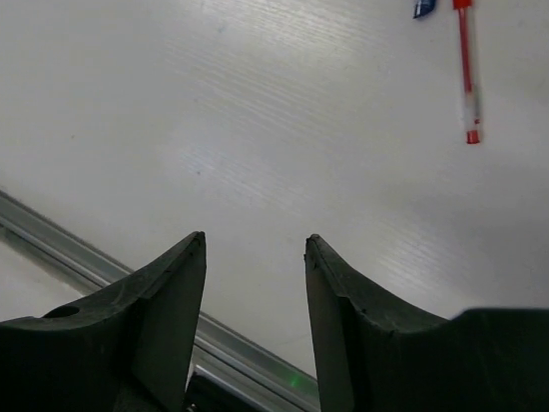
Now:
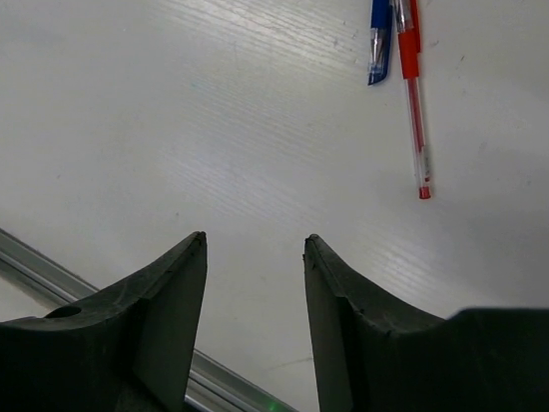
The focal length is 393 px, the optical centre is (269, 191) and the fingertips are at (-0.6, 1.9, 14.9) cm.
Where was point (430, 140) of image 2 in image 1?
[480, 79]
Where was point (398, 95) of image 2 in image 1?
[446, 29]
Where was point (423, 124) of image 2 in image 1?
[474, 61]
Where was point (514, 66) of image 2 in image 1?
out of view
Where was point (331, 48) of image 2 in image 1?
out of view
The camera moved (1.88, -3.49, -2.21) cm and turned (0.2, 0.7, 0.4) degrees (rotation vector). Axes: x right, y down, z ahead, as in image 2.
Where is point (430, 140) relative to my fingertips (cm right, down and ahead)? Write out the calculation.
In image 1: (480, 79)
Lens distortion: small
Corrected for the turn = (480, 79) rotated by (-0.2, -0.7, -0.4) degrees = (473, 80)
Disparity in y = 80 − 140 = -60 px
Pixels from centre = 80 − 191 = -111 px
Depth = (focal length × move down − pixels from centre × move ahead) / disparity = (393 × (-3.49) − (-111) × (-2.21)) / (-60) = (-1371.57 − 245.31) / (-60) = -1616.88 / (-60) = 26.9 cm
Right of the camera = (x − centre x) × depth / focal length = (430 − 269) × 26.9 / 393 = 11.0 cm
Down from the camera = (y − centre y) × depth / focal length = (140 − 191) × 26.9 / 393 = -3.5 cm
From the fingertips = (right, down, depth) − fingertips = (11.0, -3.5, 26.9) − (-0.6, 1.9, 14.9) = (11.6, -5.4, 12.0) cm
Between the fingers? no
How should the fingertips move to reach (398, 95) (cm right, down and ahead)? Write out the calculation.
In image 1: (446, 29)
Lens distortion: small
Corrected for the turn = (446, 29) rotated by (-0.2, -0.7, -0.4) degrees = (439, 30)
Disparity in y = 30 − 95 = -65 px
Pixels from centre = 30 − 191 = -161 px
Depth = (focal length × move down − pixels from centre × move ahead) / disparity = (393 × (-3.49) − (-161) × (-2.21)) / (-65) = (-1371.57 − 355.81) / (-65) = -1727.38 / (-65) = 26.6 cm
Right of the camera = (x − centre x) × depth / focal length = (398 − 269) × 26.6 / 393 = 8.7 cm
Down from the camera = (y − centre y) × depth / focal length = (95 − 191) × 26.6 / 393 = -6.5 cm
From the fingertips = (right, down, depth) − fingertips = (8.7, -6.5, 26.6) − (-0.6, 1.9, 14.9) = (9.3, -8.4, 11.7) cm
Between the fingers? no
